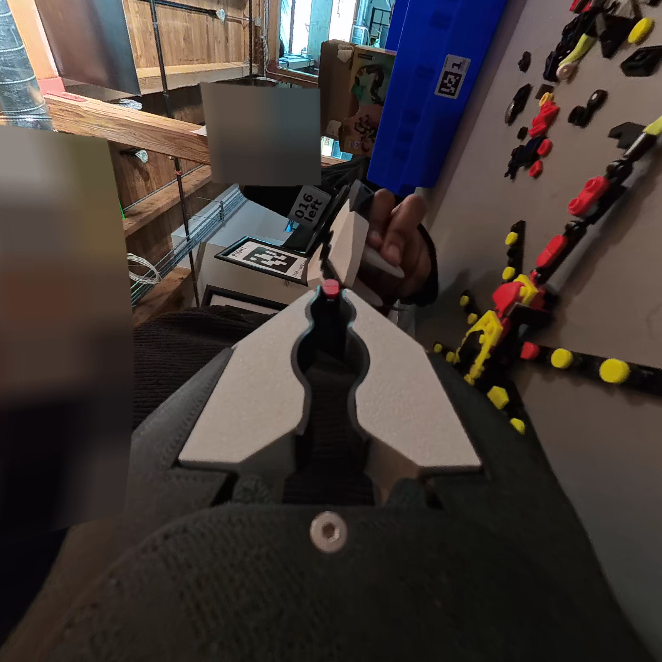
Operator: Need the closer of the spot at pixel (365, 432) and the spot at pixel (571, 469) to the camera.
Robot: the spot at pixel (365, 432)
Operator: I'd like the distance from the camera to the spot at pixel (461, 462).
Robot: approx. 0.065 m
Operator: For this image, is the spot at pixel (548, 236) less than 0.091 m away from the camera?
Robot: no
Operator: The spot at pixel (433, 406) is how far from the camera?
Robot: approx. 0.077 m
